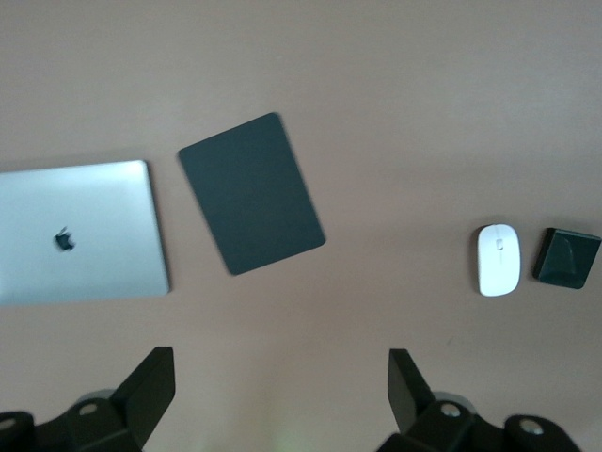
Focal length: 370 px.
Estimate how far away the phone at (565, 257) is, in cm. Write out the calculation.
Actual size ~ 8.6 cm
Opposite edges: (556, 286), (575, 231)
Apparent size = sqrt((575 - 556)**2 + (286 - 231)**2) = 58 px
Distance = focal length * actual size / apparent size = 370 * 8.6 / 58 = 54.9 cm
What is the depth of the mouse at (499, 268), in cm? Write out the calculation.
Actual size ~ 11.1 cm
Opposite edges: (499, 224), (499, 296)
Apparent size = 296 - 224 = 72 px
Distance = focal length * actual size / apparent size = 370 * 11.1 / 72 = 57.0 cm
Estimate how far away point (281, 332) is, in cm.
59.8
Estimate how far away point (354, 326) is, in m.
0.591
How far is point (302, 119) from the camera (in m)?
0.518
